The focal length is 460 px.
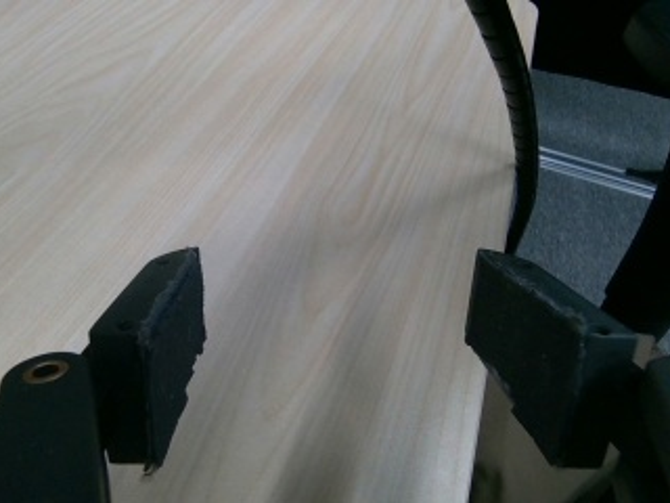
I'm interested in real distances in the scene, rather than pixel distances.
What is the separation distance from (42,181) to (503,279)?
21.3cm

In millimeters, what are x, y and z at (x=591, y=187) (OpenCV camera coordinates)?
(658, -165, 1225)

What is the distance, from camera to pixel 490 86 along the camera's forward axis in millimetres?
300

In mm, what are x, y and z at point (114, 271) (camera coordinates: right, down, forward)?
(-92, 8, 183)

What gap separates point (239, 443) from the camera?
14.9 cm

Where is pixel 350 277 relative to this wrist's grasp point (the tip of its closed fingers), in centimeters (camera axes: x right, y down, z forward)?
(0.6, 0.4, 8.1)

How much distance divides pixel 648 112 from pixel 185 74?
1628mm

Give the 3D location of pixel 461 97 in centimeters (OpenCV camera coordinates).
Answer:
(7.8, -9.5, 28.8)

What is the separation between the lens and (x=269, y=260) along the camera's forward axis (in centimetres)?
19.5

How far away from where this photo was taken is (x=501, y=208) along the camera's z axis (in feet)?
0.758

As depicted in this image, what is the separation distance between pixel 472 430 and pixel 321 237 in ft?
0.320

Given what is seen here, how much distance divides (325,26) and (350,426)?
11.07 inches

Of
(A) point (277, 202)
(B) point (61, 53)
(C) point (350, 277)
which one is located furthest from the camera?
(B) point (61, 53)

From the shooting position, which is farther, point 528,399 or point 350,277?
point 350,277

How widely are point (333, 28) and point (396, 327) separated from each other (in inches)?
9.44

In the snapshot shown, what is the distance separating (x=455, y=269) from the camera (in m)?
0.205

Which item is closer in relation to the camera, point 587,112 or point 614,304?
point 614,304

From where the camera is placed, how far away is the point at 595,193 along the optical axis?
1.211 metres

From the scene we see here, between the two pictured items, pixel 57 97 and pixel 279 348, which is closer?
pixel 279 348

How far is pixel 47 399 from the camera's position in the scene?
0.058m

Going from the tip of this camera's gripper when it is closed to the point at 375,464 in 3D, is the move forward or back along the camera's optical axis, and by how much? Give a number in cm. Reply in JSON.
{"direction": "forward", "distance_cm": 3.7}

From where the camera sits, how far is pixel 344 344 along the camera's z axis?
175 millimetres

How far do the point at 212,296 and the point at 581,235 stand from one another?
112.7cm

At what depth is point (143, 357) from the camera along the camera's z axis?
0.067 m

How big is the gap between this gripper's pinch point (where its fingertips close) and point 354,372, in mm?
67

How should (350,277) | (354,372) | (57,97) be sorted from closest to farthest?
(354,372), (350,277), (57,97)

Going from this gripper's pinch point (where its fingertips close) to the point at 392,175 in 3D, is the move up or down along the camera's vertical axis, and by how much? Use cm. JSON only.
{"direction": "up", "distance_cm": 4.7}
